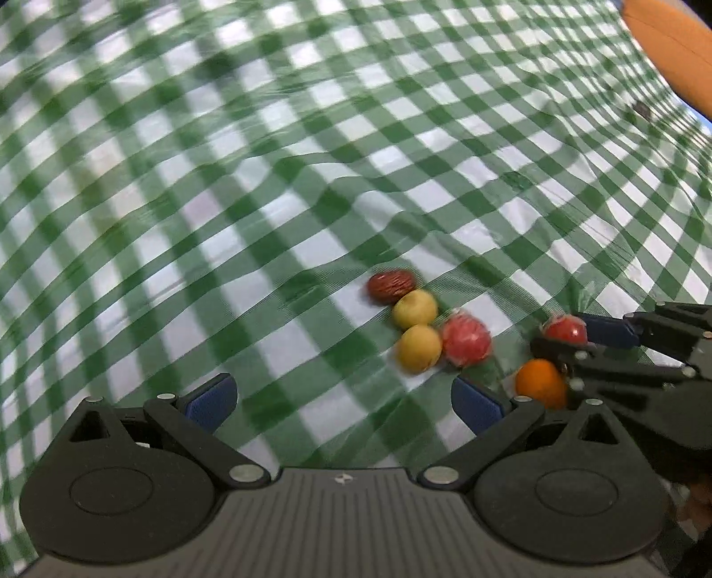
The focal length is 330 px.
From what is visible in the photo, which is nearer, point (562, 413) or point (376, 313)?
point (562, 413)

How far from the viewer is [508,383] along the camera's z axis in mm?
177

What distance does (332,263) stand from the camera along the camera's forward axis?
0.241 m

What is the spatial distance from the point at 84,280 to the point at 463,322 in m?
0.347

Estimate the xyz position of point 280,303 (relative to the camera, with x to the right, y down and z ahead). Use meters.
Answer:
(-0.046, 0.005, 0.228)

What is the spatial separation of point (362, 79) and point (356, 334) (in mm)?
298

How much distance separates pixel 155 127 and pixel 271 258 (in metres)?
0.202

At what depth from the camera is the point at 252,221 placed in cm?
27.4

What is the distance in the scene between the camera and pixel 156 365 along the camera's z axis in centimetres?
21.3

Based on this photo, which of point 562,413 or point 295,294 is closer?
point 562,413

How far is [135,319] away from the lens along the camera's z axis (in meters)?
0.237

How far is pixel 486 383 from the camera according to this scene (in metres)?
0.180

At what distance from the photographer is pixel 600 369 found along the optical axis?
11.8cm

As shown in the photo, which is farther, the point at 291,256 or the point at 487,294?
the point at 291,256

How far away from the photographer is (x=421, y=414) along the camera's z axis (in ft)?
0.577

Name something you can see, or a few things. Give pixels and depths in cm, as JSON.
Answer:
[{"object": "orange fruit", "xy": [541, 383], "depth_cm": 15.5}]

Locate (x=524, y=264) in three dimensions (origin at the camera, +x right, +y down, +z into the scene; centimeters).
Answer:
(13.6, -2.4, 22.5)

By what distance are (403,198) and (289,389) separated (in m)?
0.173
